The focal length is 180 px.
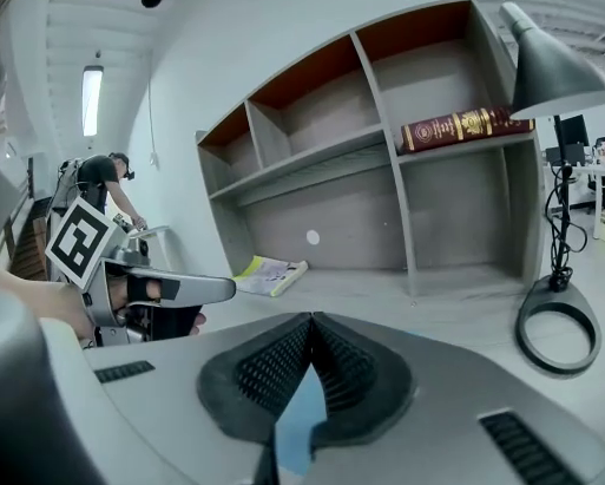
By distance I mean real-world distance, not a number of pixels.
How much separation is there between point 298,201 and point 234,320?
0.396 m

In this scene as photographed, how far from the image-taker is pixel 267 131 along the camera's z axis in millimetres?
446

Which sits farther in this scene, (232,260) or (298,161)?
(232,260)

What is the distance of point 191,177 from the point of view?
90.7 centimetres

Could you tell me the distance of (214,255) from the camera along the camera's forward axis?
1017mm

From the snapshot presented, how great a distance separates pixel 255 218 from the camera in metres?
0.712

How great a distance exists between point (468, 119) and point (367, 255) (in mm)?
407

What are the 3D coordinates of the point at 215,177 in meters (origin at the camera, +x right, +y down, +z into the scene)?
(-0.346, -0.247, 0.638)

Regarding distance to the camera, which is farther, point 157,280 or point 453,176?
point 453,176

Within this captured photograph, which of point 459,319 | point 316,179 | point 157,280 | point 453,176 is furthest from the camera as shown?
point 316,179

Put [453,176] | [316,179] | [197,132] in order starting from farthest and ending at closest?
1. [197,132]
2. [316,179]
3. [453,176]

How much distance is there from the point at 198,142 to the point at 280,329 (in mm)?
733

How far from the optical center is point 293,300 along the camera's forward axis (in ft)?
1.526

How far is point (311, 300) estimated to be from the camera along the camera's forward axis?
441 millimetres

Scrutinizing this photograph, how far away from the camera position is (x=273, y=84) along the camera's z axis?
1.136 feet

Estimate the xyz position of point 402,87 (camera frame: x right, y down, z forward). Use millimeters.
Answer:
(229, -356, 287)

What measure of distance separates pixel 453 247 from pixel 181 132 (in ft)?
4.600

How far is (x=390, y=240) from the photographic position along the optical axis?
17.53 inches

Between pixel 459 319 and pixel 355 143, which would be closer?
pixel 459 319

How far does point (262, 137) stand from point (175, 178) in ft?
3.258

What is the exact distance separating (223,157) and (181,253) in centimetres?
107.4

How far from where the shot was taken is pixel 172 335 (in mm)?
166

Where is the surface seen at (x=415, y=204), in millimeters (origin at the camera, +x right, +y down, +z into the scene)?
(280, -90, 385)
